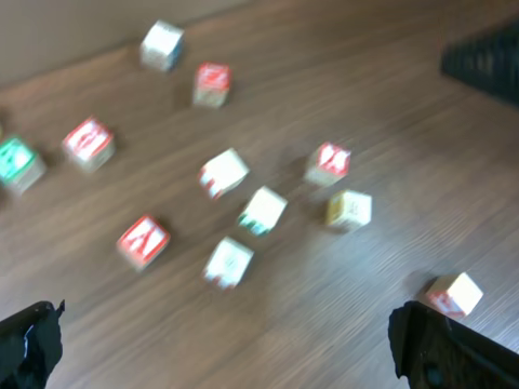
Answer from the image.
in the photo, does the green-faced cube at column 14, row 163 have to go down or up to get to the dog-picture cube at column 141, row 243?
down

If you use the dog-picture cube at column 141, row 243 as a reference, is the green-faced cube at column 14, row 163 on the left or the right in the photo?
left

moving the gripper 14 cm forward: do the fingertips end up short of the dog-picture cube at column 141, row 243? (yes/no)
yes

